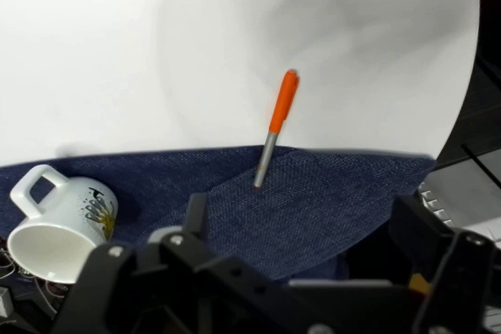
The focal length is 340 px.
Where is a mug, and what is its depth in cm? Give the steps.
Location: (74, 213)
Edges: (41, 279), (71, 177)
Apparent size = √((71 - 41)² + (279 - 177)²) = 106 px
True size ≈ 11.1 cm
Depth = focal length × true size / apparent size = 340 × 11.1 / 106 = 35.6 cm
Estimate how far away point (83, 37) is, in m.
0.303
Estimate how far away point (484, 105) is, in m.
1.204
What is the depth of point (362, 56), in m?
0.316
